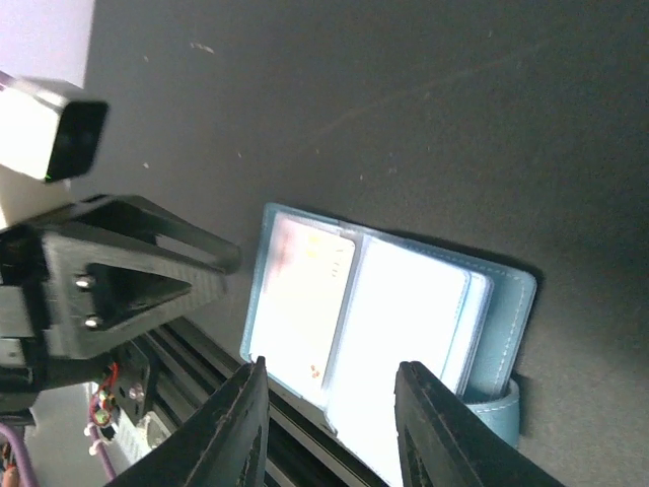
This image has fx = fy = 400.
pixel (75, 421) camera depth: 51 cm
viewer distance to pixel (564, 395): 14 cm
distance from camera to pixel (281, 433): 25 cm
